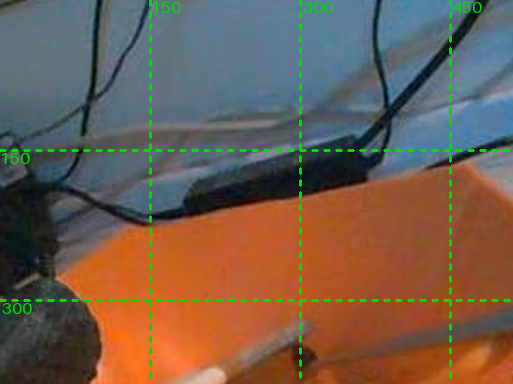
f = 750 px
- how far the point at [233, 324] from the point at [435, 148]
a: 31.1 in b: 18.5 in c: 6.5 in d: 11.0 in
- d
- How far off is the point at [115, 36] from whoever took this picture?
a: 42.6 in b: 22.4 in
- b
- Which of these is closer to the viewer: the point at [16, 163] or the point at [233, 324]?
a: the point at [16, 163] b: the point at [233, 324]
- b
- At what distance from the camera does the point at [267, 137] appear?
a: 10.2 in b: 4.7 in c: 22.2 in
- c
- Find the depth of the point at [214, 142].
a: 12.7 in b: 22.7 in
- b
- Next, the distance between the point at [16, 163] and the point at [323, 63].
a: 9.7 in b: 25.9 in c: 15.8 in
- a
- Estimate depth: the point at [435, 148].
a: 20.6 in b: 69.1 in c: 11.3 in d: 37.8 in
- a
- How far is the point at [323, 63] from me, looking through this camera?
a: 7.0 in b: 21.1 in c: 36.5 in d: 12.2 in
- b
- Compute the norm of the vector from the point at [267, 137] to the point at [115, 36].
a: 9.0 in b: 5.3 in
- b
